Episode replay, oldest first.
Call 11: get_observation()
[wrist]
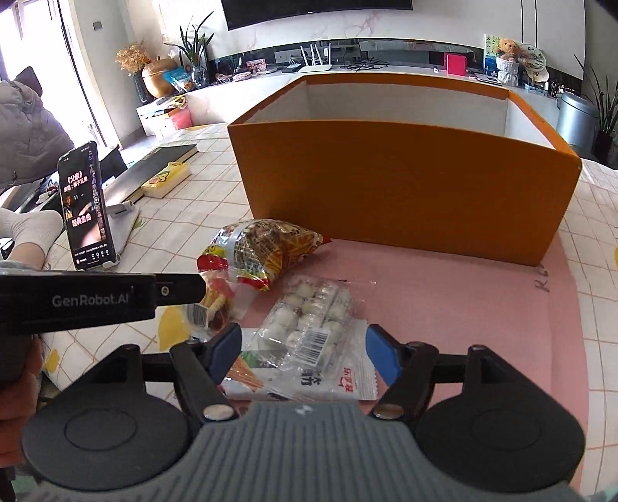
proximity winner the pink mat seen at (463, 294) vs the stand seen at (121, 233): the pink mat
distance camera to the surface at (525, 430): 4.1 cm
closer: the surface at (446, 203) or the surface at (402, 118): the surface at (446, 203)
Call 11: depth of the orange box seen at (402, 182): 20.4 cm
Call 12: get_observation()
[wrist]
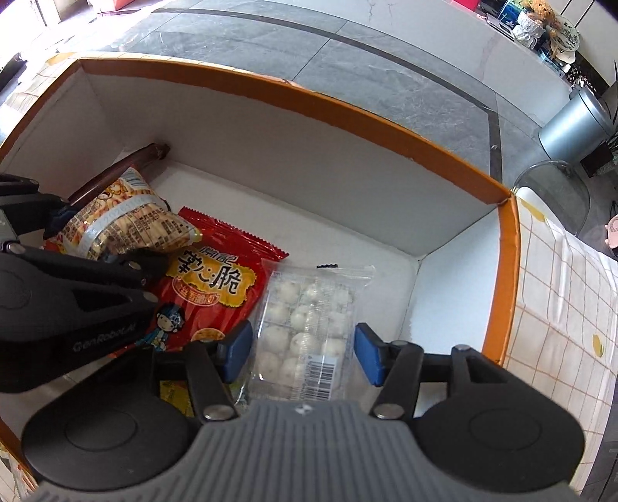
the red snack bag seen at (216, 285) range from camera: 17.0 cm
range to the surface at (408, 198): 15.4 cm
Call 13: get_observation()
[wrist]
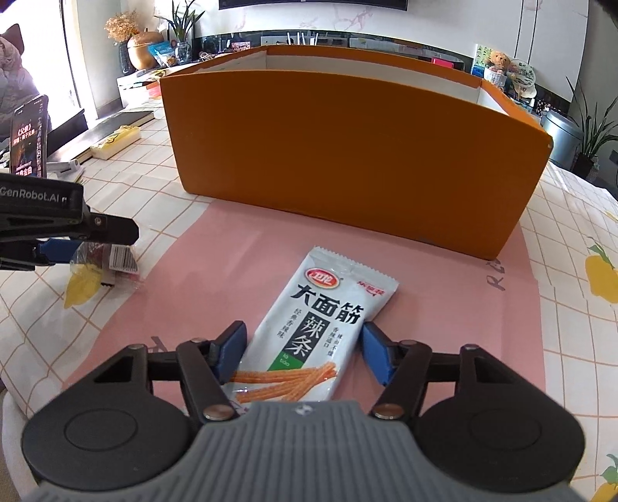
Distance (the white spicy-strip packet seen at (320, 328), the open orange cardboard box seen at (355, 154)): 11.4 cm
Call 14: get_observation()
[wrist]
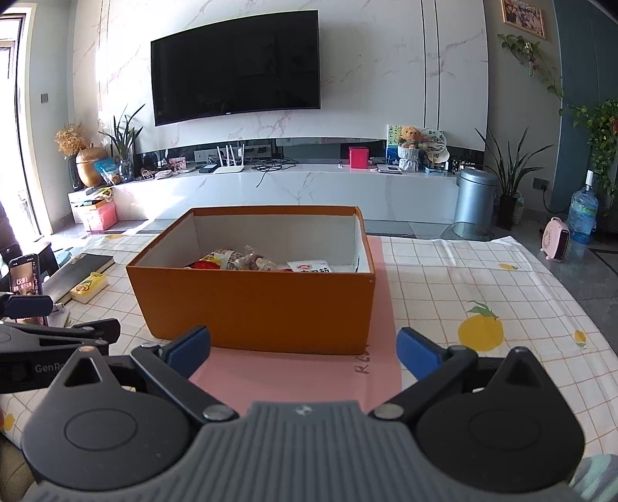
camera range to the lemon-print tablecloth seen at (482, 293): 42.5 cm
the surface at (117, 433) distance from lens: 4.2 cm
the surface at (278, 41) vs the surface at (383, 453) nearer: the surface at (383, 453)
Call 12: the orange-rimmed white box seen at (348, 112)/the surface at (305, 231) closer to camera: the orange-rimmed white box seen at (348, 112)
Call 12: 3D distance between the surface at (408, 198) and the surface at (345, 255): 7.4 cm
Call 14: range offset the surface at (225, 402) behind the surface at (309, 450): 23.0 cm
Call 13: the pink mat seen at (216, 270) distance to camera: 19.4 cm
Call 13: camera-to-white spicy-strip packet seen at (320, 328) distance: 14.0 cm
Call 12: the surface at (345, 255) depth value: 21.4 cm
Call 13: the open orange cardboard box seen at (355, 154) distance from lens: 18.0 cm
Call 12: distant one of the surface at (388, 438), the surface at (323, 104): the surface at (323, 104)
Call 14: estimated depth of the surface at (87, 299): 41.9 cm
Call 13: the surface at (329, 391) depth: 11.9 cm
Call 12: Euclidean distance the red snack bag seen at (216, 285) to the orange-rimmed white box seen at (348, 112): 12.2 cm
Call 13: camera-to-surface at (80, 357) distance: 13.9 cm
